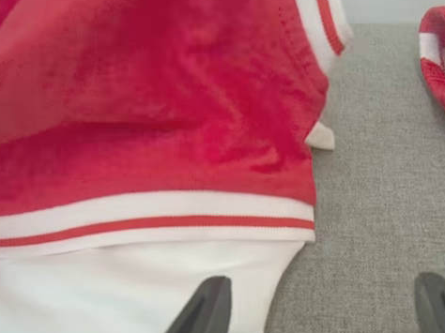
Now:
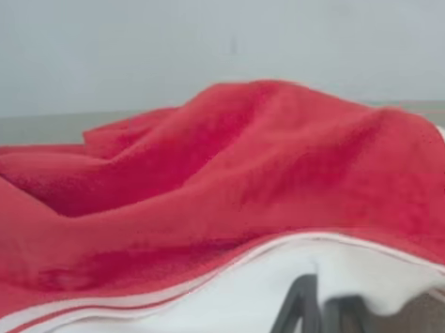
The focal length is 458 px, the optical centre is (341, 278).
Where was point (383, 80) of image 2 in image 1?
out of view
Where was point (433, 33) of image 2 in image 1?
out of view
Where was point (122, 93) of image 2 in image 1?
out of view
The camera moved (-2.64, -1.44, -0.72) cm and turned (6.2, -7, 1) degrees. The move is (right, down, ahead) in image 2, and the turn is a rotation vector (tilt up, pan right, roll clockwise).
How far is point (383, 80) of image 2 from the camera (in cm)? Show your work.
Match in image 1: out of view, so can't triangulate
Depth by eye ≈ 50.4 cm
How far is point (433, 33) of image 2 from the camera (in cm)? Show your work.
Match in image 1: out of view, so can't triangulate
Depth by eye ≈ 46.8 cm
